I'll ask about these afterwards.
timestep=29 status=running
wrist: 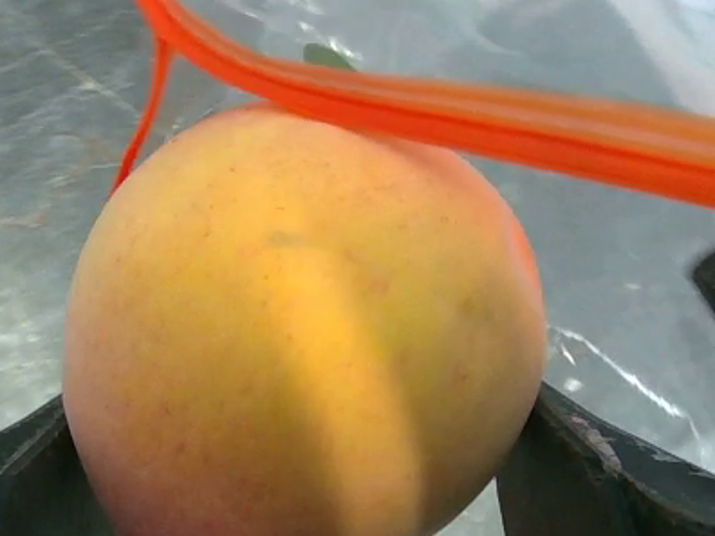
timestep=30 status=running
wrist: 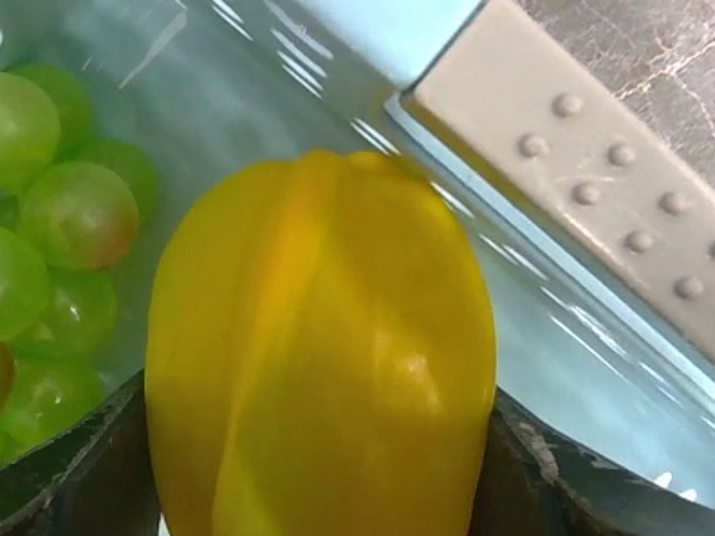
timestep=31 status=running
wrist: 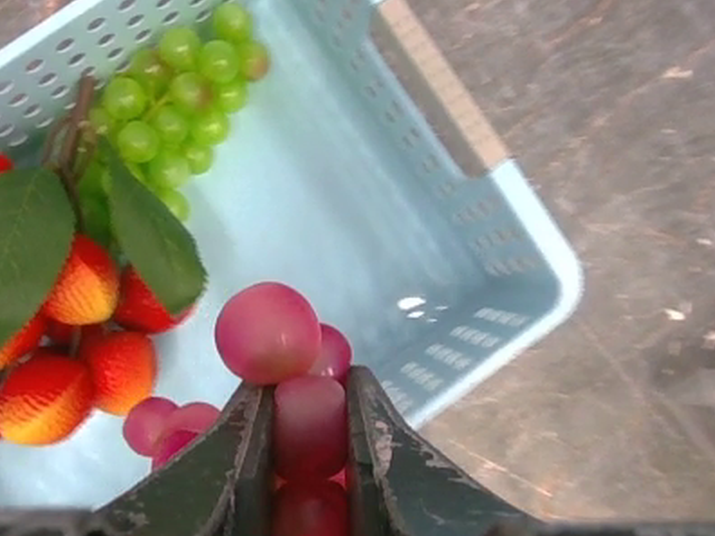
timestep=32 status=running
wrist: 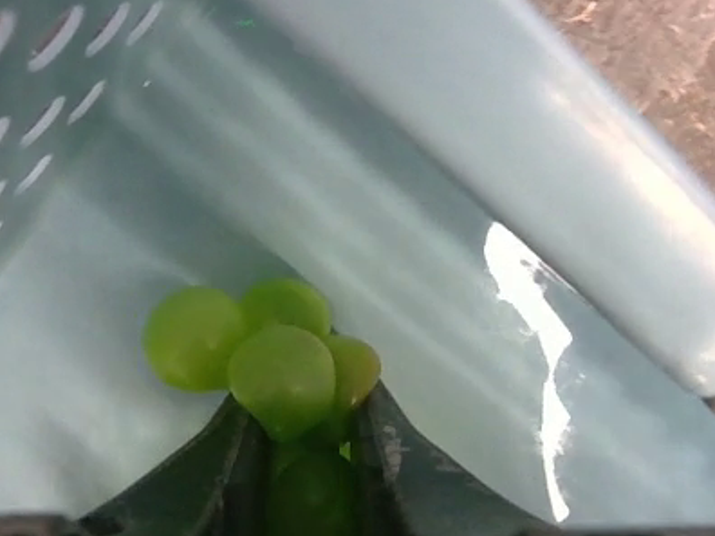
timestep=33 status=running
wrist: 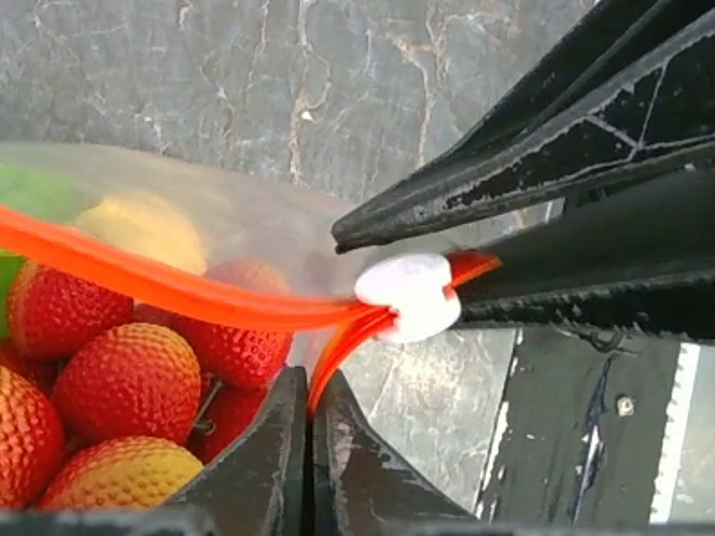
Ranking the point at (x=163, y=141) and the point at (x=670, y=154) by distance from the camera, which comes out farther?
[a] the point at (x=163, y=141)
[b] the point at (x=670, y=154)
[a] the point at (x=163, y=141)
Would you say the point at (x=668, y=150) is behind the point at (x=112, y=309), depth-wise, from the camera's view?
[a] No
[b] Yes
[a] No
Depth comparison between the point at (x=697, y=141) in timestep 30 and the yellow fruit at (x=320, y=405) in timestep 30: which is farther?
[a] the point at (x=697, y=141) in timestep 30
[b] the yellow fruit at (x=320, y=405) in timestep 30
[a] the point at (x=697, y=141) in timestep 30
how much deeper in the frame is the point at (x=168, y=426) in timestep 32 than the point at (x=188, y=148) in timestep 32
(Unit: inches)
0.9 inches
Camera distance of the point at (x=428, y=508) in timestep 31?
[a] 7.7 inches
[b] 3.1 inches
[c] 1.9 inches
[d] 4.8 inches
[b] 3.1 inches
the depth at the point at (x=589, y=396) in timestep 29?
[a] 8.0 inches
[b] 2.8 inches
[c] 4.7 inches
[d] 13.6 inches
[d] 13.6 inches
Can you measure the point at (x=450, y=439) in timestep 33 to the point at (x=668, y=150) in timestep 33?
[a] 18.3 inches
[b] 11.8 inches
[b] 11.8 inches
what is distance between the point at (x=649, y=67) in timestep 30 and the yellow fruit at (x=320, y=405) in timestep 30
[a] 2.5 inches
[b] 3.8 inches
[b] 3.8 inches
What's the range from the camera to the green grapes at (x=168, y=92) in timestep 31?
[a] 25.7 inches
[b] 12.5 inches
[b] 12.5 inches
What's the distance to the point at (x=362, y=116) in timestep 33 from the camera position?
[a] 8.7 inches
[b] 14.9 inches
[b] 14.9 inches
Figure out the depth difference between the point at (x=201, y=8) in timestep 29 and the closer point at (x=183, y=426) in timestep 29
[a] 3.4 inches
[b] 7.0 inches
[b] 7.0 inches
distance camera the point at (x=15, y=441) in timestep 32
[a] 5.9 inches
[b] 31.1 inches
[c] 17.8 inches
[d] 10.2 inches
[a] 5.9 inches
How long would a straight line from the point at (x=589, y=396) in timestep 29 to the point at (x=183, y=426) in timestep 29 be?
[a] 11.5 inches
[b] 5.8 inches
[a] 11.5 inches
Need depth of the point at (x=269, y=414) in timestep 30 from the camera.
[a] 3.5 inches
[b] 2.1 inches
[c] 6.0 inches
[a] 3.5 inches
